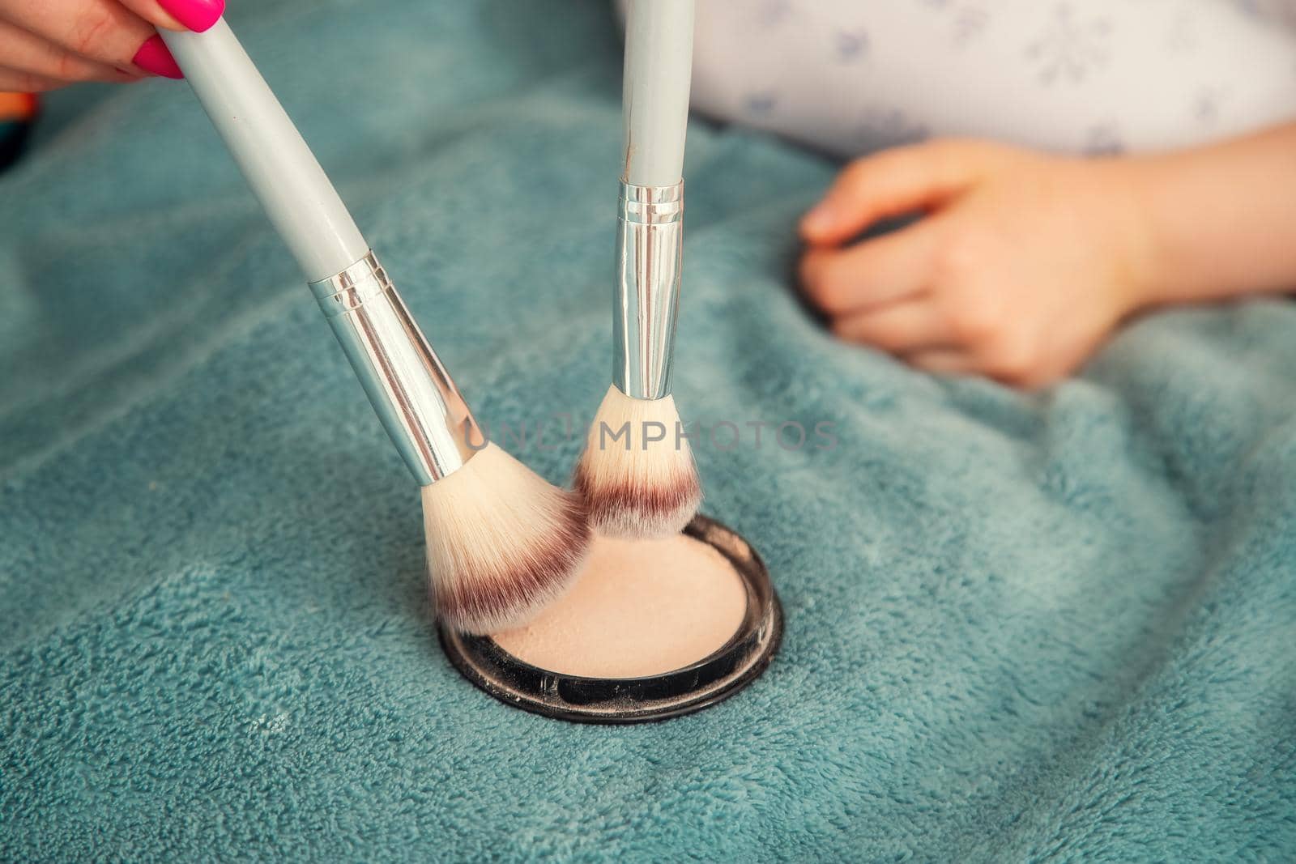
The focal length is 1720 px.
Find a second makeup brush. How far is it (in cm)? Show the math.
Position in the image: (395, 367)
Opposite edges: (198, 35), (535, 610)
Span in pixels = sqrt((535 - 198)^2 + (610 - 35)^2) = 666 px
True span ≈ 11.5 cm
Depth = focal length * true span / span in pixels = 1720 * 11.5 / 666 = 29.7 cm
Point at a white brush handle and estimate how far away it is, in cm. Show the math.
Position in the image: (270, 151)
Opposite edges: (187, 31), (343, 270)
Span in pixels = sqrt((343 - 187)^2 + (270 - 31)^2) = 285 px
True span ≈ 4.6 cm
Depth = focal length * true span / span in pixels = 1720 * 4.6 / 285 = 27.8 cm
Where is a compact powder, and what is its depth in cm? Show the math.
Position in the image: (637, 611)
Opposite edges: (507, 650), (740, 578)
Span in pixels = sqrt((740 - 507)^2 + (650 - 578)^2) = 244 px
True span ≈ 4.7 cm
Depth = focal length * true span / span in pixels = 1720 * 4.7 / 244 = 33.1 cm
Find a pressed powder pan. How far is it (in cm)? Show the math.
Position in the image: (643, 687)
Opposite edges: (488, 692), (781, 617)
Span in pixels = sqrt((781 - 488)^2 + (692 - 617)^2) = 302 px
True span ≈ 5.5 cm
Depth = focal length * true span / span in pixels = 1720 * 5.5 / 302 = 31.3 cm
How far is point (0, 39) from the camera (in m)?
0.306
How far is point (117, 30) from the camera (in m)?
0.291
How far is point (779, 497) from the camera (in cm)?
36.4
